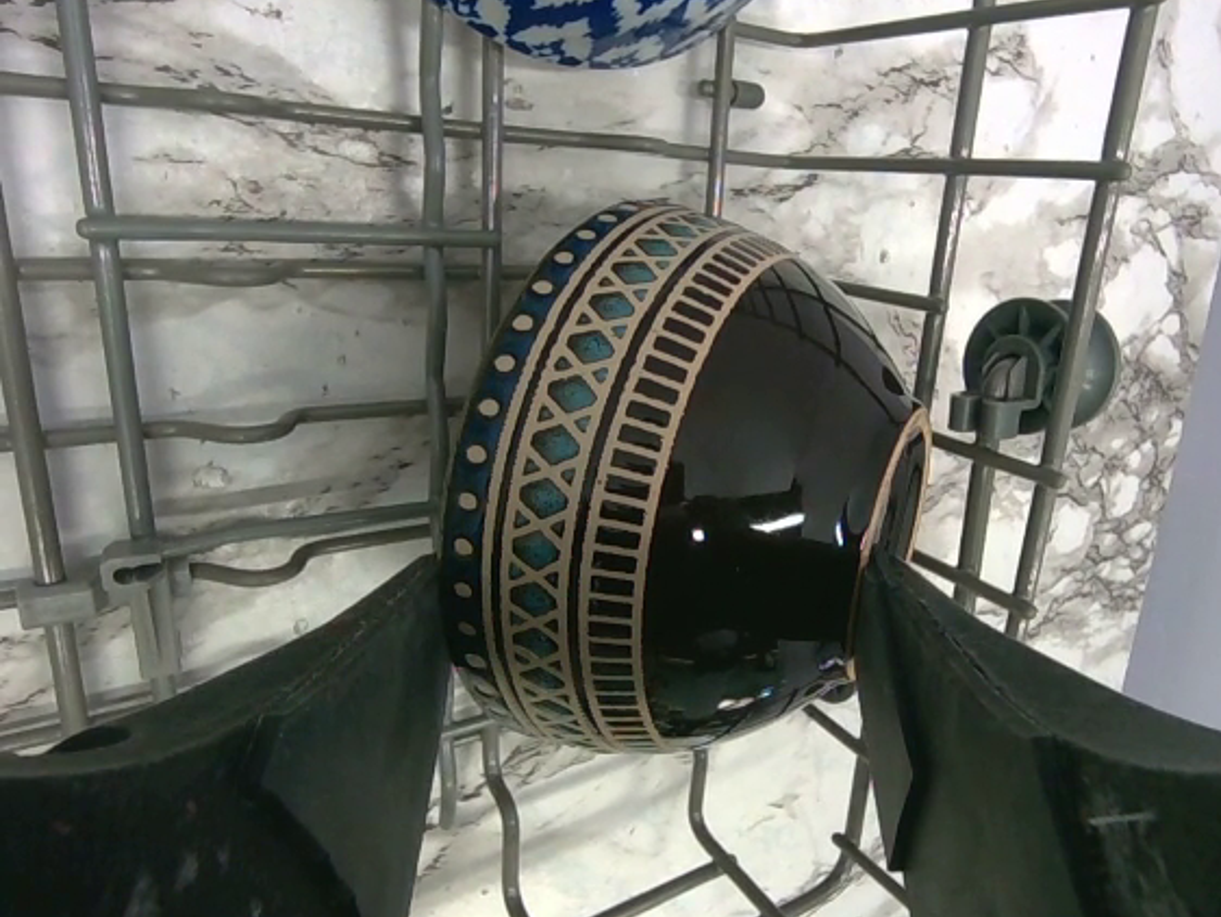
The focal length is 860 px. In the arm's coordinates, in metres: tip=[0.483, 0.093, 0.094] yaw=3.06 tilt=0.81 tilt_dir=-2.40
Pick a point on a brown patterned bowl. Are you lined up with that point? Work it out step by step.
Brown patterned bowl: at (691, 442)
Where the gripper would land if lowered vertically: (668, 576)
Offset right in the image ≈ -0.005 m (measured in the arm's xy plane; from this camera angle, the point appears right of the landing spot)
Offset up in the image ≈ 0.029 m
Image right, in the arm's axes = (cos(yaw), sin(yaw)) = (cos(3.06), sin(3.06)) = (-0.997, 0.082)
Image up, in the arm's axes = (-sin(yaw), cos(yaw)) = (-0.082, -0.997)
Move = offset right * image right + offset up * image up = -0.005 * (-0.997, 0.082) + 0.029 * (-0.082, -0.997) = (0.003, -0.029) m
Goal = tip + move = (0.483, 0.093) + (0.003, -0.029) = (0.486, 0.064) m
Length of the move = sqrt(0.003^2 + (-0.029)^2) = 0.029 m
Lined up (within 0.02 m)? 0.029 >= 0.02, so no
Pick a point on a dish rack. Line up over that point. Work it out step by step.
Dish rack: at (137, 568)
Where the gripper would land if lowered vertically: (668, 576)
Offset right in the image ≈ -0.076 m
Offset up in the image ≈ 0.001 m
Image right, in the arm's axes = (cos(yaw), sin(yaw)) = (cos(3.06), sin(3.06)) = (-0.997, 0.082)
Image up, in the arm's axes = (-sin(yaw), cos(yaw)) = (-0.082, -0.997)
Move = offset right * image right + offset up * image up = -0.076 * (-0.997, 0.082) + 0.001 * (-0.082, -0.997) = (0.076, -0.007) m
Goal = tip + move = (0.483, 0.093) + (0.076, -0.007) = (0.559, 0.086) m
Length of the move = sqrt(0.076^2 + (-0.007)^2) = 0.076 m
Lined up before the move (within 0.02 m)? 0.076 >= 0.02, so no
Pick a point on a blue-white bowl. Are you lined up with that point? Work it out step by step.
Blue-white bowl: at (568, 1)
Where the gripper would land if lowered vertically: (668, 576)
Offset right in the image ≈ 0.005 m (measured in the arm's xy plane; from this camera angle, the point appears left of the landing spot)
Offset up in the image ≈ 0.097 m
Image right, in the arm's axes = (cos(yaw), sin(yaw)) = (cos(3.06), sin(3.06)) = (-0.997, 0.082)
Image up, in the arm's axes = (-sin(yaw), cos(yaw)) = (-0.082, -0.997)
Move = offset right * image right + offset up * image up = 0.005 * (-0.997, 0.082) + 0.097 * (-0.082, -0.997) = (-0.013, -0.096) m
Goal = tip + move = (0.483, 0.093) + (-0.013, -0.096) = (0.470, -0.003) m
Length of the move = sqrt((-0.013)^2 + (-0.096)^2) = 0.097 m
Lined up (within 0.02 m)? 0.097 >= 0.02, so no
